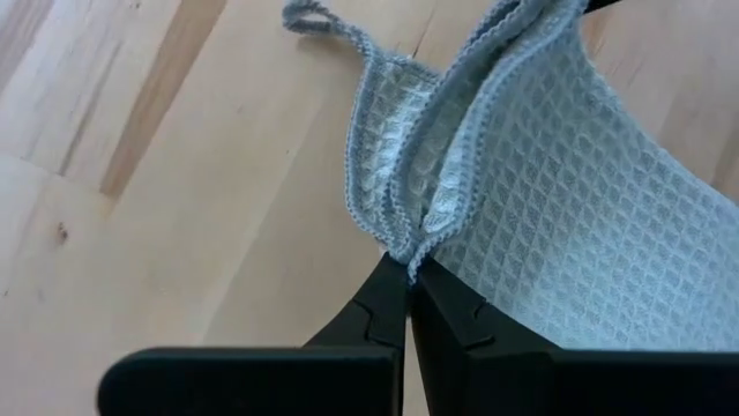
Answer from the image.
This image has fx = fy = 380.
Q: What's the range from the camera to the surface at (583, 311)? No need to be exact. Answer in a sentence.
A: In this image, the depth of the surface at (583, 311) is roughly 6 inches.
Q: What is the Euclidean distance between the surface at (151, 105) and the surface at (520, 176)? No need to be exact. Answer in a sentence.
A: The surface at (520, 176) lies at a distance from the surface at (151, 105) of about 5 inches.
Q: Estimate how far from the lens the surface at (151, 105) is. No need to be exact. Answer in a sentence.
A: Seen from the camera, the surface at (151, 105) lies at a depth of 5 inches.
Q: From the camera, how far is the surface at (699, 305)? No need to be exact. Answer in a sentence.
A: Along the camera's viewing axis, the surface at (699, 305) is 6 inches out.
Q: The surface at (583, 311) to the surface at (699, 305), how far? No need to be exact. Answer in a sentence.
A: The real-world distance between the surface at (583, 311) and the surface at (699, 305) is approximately 2 inches.
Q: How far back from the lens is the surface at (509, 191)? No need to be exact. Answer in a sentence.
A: The depth of the surface at (509, 191) is 5 inches.
